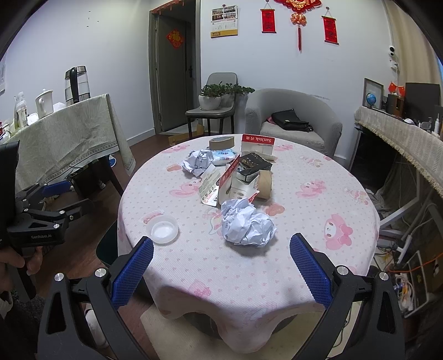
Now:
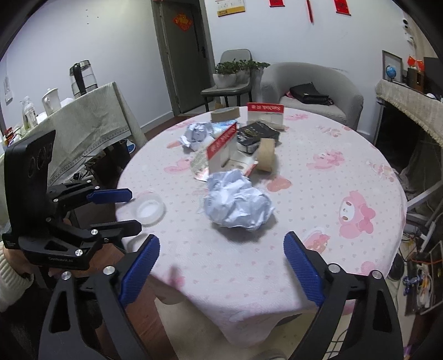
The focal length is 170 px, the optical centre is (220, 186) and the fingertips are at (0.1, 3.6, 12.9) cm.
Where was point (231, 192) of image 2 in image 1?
[246, 217]
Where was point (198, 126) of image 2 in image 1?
[202, 154]
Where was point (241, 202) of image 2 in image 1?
[255, 225]
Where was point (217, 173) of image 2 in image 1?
[229, 200]
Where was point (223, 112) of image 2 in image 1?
[221, 141]
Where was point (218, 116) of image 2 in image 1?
[216, 144]
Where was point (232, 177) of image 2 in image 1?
[242, 204]
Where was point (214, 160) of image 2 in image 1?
[222, 188]
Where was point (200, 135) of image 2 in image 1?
[202, 162]
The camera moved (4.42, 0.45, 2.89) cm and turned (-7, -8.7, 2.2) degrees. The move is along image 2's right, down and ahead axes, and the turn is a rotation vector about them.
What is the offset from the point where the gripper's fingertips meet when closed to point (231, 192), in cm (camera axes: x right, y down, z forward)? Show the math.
In image 1: (246, 217)
Lens distortion: small
With the camera's turn undone = (246, 217) rotated by (7, 8.7, -2.2) degrees = (274, 195)
Disparity in x = 274 - 231 = 43 px
Pixels from centre = 274 - 220 = 54 px
Depth = (focal length * move right - pixels from centre * move ahead) / disparity = (170 * 4.42 - 54 * 2.89) / 43 = (751.4 - 156.06) / 43 = 595.34 / 43 = 13.8 cm
Right of the camera = (x - centre x) * depth / focal length = (231 - 220) * 13.8 / 170 = 0.9 cm
Down from the camera = (y - centre y) * depth / focal length = (192 - 186) * 13.8 / 170 = 0.5 cm
Offset = (right, down, depth) - fingertips = (0.9, 0.5, 13.8) - (0.1, 3.6, 12.9) = (0.8, -3.1, 0.9) cm
Between the fingers? no
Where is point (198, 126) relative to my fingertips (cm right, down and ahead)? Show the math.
In image 1: (202, 154)
Lens distortion: small
With the camera's turn undone = (202, 154) rotated by (7, 8.7, -2.2) degrees = (226, 132)
Disparity in x = 226 - 198 = 28 px
Pixels from centre = 226 - 220 = 6 px
Depth = (focal length * move right - pixels from centre * move ahead) / disparity = (170 * 4.42 - 6 * 2.89) / 28 = (751.4 - 17.34) / 28 = 734.06 / 28 = 26.2 cm
Right of the camera ~ -3.6 cm
Down from the camera ~ -9.8 cm
Offset = (right, down, depth) - fingertips = (-3.6, -9.8, 26.2) - (0.1, 3.6, 12.9) = (-3.7, -13.4, 13.3) cm
Between the fingers? no
